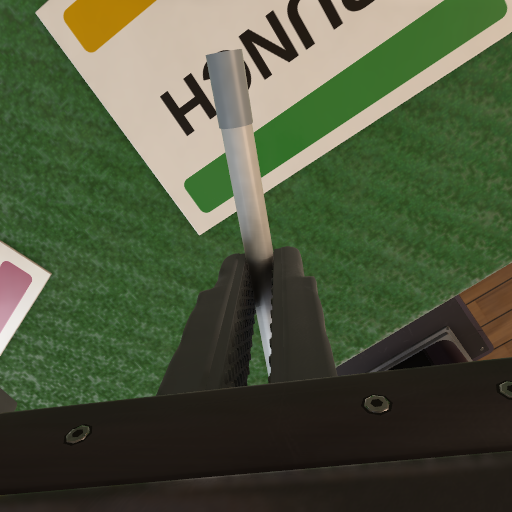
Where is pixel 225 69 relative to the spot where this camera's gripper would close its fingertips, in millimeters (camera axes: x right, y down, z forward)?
(-14, -73, -45)

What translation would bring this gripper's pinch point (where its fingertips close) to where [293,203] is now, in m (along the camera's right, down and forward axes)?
(0.030, -0.056, 0.184)

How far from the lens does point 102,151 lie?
0.360m

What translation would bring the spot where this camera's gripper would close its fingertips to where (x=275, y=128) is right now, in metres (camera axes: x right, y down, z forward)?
(0.012, -0.116, 0.160)

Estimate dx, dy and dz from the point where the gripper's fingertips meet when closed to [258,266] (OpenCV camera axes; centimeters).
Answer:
(-0.3, -0.4, -1.6)

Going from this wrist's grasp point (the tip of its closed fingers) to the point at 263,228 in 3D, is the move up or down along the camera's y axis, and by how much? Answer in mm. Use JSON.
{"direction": "up", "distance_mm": 20}

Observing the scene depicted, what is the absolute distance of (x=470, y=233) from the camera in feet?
1.221

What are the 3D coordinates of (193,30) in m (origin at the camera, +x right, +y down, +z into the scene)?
(-0.049, -0.178, 0.323)

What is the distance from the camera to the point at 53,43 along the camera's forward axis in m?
0.332

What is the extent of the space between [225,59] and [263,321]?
105 mm

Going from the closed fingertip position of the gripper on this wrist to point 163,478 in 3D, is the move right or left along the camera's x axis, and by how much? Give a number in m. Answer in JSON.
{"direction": "left", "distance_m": 0.017}

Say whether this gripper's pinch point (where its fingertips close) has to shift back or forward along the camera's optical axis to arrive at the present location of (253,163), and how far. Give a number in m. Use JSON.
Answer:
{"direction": "back", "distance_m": 0.029}

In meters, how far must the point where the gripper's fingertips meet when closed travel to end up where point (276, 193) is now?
0.193

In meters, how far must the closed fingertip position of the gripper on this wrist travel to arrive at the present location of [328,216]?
0.202

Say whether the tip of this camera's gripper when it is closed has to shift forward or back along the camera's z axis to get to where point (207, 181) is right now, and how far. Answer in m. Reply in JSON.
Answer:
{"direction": "forward", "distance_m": 0.177}

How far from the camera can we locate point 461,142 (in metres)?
0.346

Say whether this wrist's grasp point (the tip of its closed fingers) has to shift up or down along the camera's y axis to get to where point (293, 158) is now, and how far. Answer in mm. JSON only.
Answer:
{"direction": "up", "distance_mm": 93}

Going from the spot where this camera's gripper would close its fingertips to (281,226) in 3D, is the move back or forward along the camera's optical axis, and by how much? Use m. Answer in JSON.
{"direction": "forward", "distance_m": 0.192}
